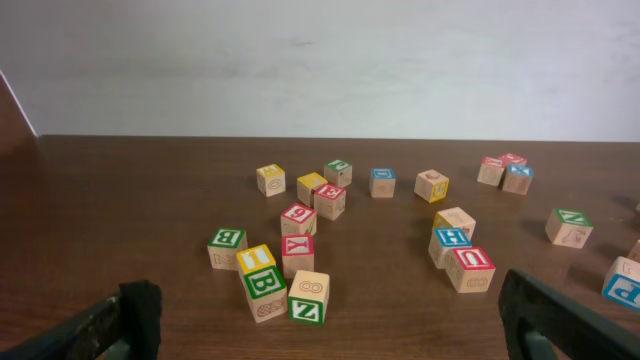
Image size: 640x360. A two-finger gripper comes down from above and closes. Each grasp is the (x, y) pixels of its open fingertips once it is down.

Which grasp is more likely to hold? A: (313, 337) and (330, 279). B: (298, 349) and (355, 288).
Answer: A

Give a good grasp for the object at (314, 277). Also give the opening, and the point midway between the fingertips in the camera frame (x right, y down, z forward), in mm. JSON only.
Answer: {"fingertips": [[299, 345], [331, 273]], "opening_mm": 80, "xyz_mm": [-3, 110, 285]}

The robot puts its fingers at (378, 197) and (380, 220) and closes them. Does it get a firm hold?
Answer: No

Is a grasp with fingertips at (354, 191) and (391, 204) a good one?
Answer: No

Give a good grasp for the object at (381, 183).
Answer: [[354, 190], [407, 188]]

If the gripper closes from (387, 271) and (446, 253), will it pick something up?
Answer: No

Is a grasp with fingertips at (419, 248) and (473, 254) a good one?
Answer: Yes

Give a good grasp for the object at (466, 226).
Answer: [[429, 261], [481, 242]]

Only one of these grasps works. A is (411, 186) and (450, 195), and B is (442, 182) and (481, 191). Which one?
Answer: A

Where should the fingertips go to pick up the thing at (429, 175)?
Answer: [[407, 187], [454, 196]]

